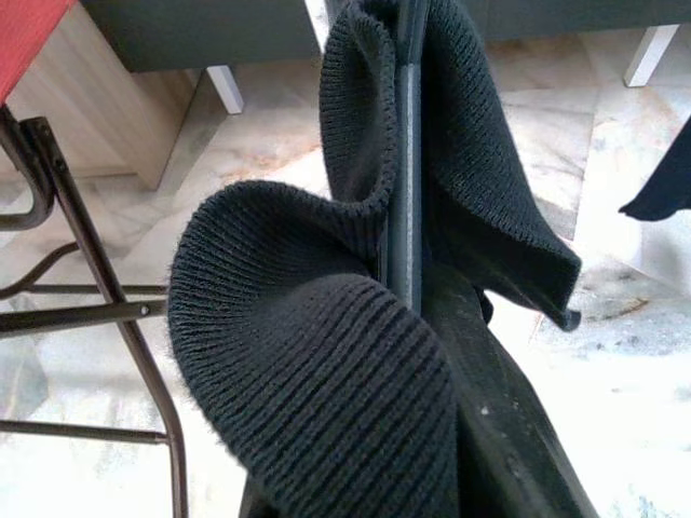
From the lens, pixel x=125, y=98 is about 36.3 inches away.
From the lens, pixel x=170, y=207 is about 39.5 inches away.
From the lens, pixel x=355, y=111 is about 4.5 inches away.
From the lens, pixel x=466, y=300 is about 3.2 inches away.
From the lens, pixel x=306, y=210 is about 2.6 inches away.
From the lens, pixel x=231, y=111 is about 44.5 inches away.
